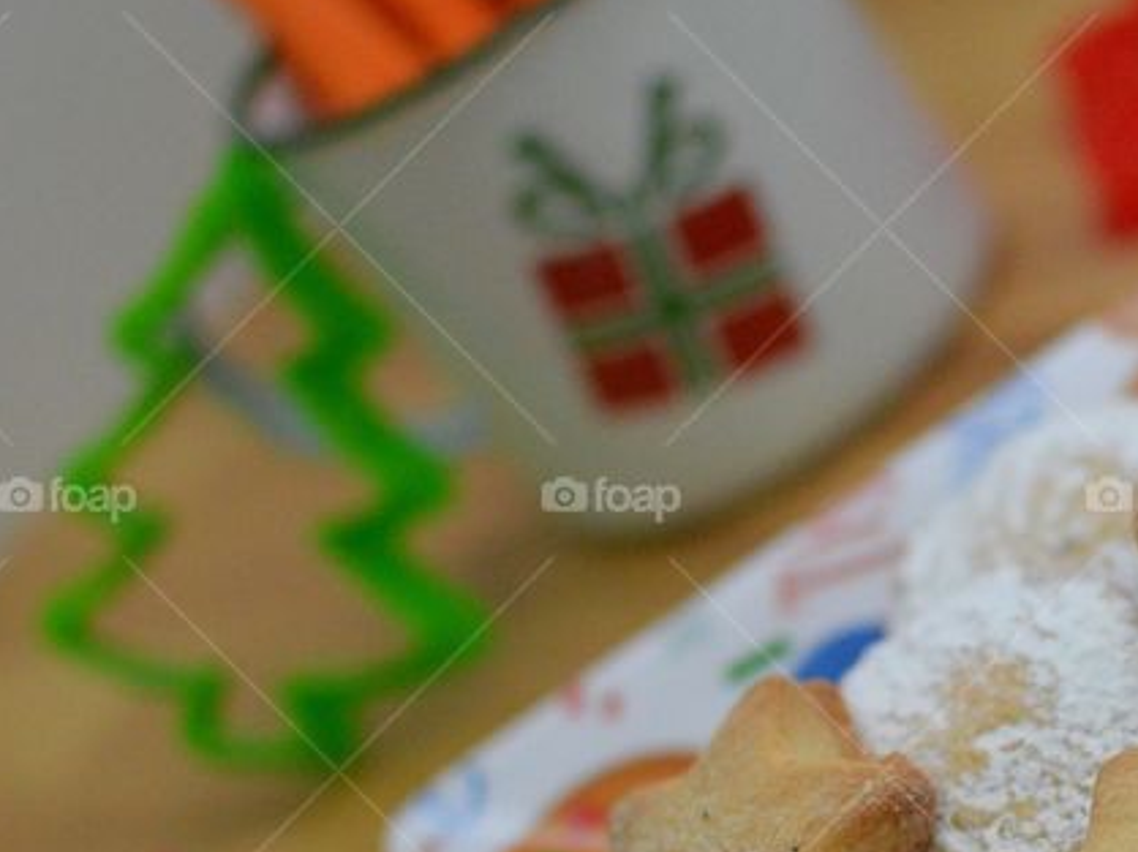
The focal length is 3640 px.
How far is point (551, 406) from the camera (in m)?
0.491
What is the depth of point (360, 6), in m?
0.471
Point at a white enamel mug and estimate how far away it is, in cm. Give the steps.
Pixel: (660, 208)
Edge pixels: (306, 224), (959, 175)
Size in pixels = √((959 - 306)² + (224 - 175)²) = 655 px
Actual size ≈ 8.6 cm
Distance from the camera = focal length × actual size / size in pixels = 3640 × 8.6 / 655 = 47.8 cm
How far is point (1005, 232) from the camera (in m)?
0.535
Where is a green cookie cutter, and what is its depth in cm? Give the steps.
Pixel: (341, 436)
Edge pixels: (232, 148), (303, 768)
Size in pixels = √((303 - 232)² + (768 - 148)²) = 624 px
Actual size ≈ 8.4 cm
Distance from the camera = focal length × actual size / size in pixels = 3640 × 8.4 / 624 = 49.0 cm
